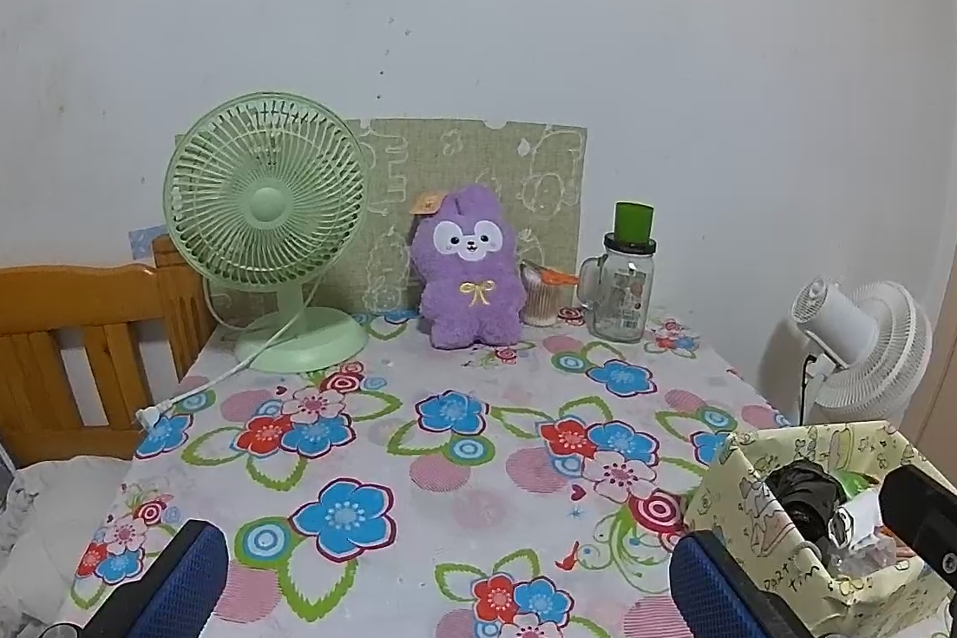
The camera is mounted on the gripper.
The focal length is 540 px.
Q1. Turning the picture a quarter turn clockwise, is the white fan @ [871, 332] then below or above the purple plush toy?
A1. below

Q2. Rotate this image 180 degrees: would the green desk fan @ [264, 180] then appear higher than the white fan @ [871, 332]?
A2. no

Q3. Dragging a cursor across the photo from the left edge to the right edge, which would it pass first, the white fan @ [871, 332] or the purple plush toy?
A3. the purple plush toy

